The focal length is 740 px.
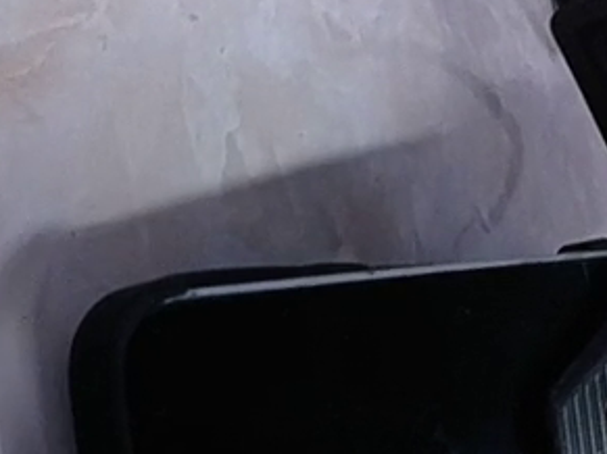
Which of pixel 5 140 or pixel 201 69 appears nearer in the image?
pixel 5 140

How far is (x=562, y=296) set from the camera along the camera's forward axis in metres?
0.15

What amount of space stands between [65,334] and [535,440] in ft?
0.30

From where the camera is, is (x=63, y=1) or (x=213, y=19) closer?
(x=63, y=1)

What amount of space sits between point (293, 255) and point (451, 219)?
7.6cm

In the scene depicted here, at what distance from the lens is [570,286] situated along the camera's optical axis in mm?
152

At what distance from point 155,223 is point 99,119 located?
0.02m

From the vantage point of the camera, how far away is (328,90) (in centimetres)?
17.3

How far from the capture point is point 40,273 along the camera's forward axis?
106 millimetres

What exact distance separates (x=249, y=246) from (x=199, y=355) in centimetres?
4.1

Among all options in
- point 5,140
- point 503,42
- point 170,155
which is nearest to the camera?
point 5,140

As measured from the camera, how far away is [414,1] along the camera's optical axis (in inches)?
8.51

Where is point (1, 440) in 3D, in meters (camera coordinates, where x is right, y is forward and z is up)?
(-0.043, 0.095, -0.029)

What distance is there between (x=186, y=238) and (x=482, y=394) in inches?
2.44

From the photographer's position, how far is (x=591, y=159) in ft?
1.13

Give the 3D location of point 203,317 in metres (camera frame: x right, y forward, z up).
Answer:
(-0.015, 0.107, -0.013)

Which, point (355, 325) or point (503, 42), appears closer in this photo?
point (355, 325)

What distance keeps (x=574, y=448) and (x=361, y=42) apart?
11.4cm

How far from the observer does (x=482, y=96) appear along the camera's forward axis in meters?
0.25

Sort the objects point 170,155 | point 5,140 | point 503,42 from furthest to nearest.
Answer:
1. point 503,42
2. point 170,155
3. point 5,140

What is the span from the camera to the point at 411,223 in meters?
0.19

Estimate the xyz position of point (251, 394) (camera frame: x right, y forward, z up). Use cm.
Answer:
(-0.8, 10.9, -2.5)

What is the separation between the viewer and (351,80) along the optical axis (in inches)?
7.13
